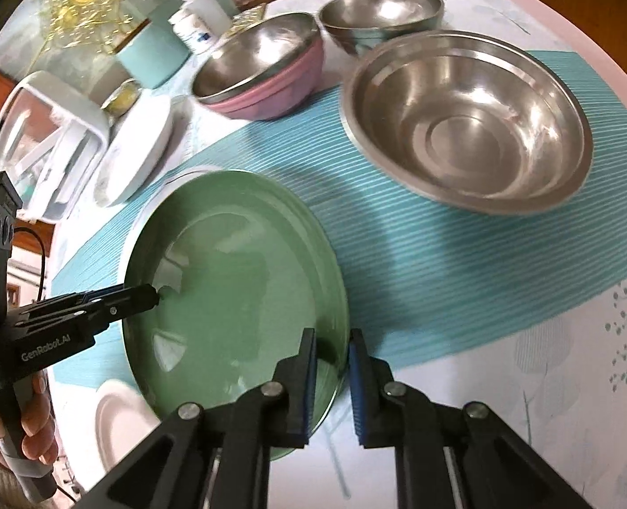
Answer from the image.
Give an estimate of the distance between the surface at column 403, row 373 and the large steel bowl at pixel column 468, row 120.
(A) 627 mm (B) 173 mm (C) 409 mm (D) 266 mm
(B) 173 mm
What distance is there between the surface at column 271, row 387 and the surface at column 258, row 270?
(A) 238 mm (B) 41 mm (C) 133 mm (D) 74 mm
(D) 74 mm
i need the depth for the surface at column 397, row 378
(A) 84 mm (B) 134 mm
(B) 134 mm
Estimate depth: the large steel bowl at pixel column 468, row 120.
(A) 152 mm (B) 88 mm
(A) 152 mm
